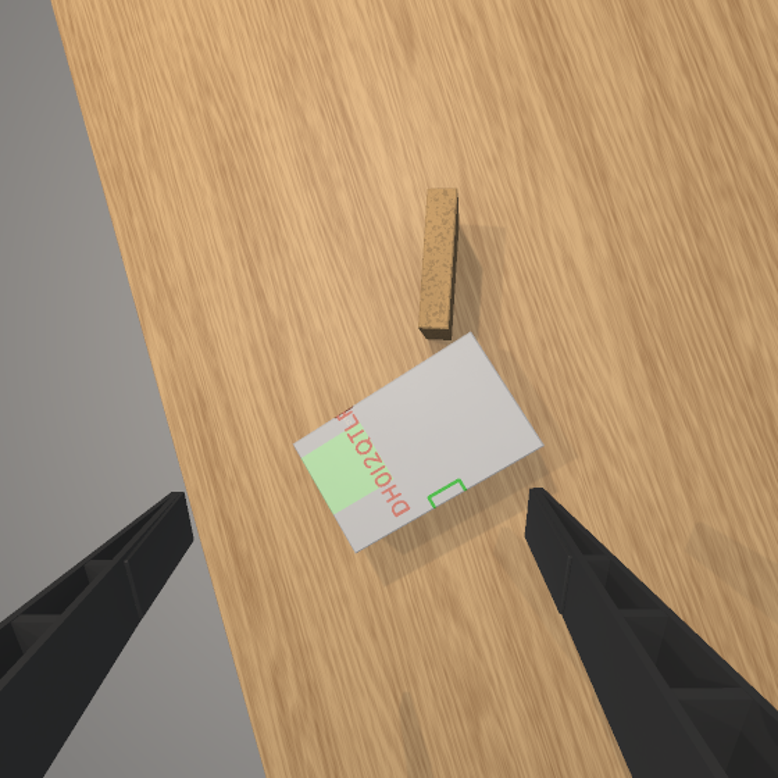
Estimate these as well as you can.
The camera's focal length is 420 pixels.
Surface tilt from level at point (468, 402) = 0 degrees
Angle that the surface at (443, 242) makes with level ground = 0 degrees
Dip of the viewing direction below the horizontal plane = 80 degrees
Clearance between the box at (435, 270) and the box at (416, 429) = 0.6 cm
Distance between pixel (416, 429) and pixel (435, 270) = 8.5 cm
